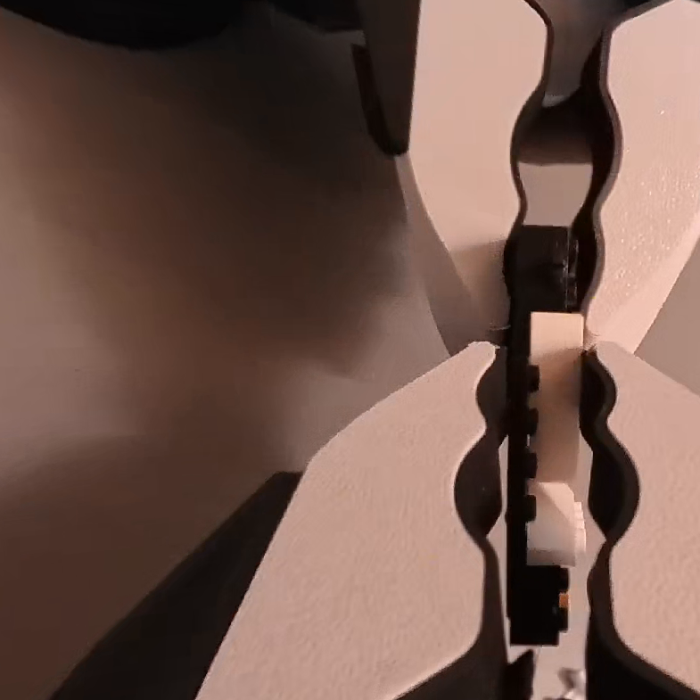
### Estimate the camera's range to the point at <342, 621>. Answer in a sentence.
Along the camera's viewing axis, the point at <342, 621> is 0.076 metres out.

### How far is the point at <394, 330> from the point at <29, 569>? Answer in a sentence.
The point at <29, 569> lies at a distance from the point at <394, 330> of about 0.128 metres.

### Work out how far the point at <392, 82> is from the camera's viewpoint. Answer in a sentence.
The range from the camera to the point at <392, 82> is 0.151 metres.

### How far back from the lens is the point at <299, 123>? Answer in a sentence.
From the lens, the point at <299, 123> is about 0.299 metres away.

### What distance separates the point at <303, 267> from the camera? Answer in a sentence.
Measured from the camera, the point at <303, 267> is 0.269 metres away.

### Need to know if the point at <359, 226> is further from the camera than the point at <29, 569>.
Yes.

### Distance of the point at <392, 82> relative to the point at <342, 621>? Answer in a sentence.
Going straight from the point at <342, 621> to the point at <392, 82> covers 0.111 metres.

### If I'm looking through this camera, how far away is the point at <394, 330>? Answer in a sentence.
From the lens, the point at <394, 330> is about 0.266 metres away.

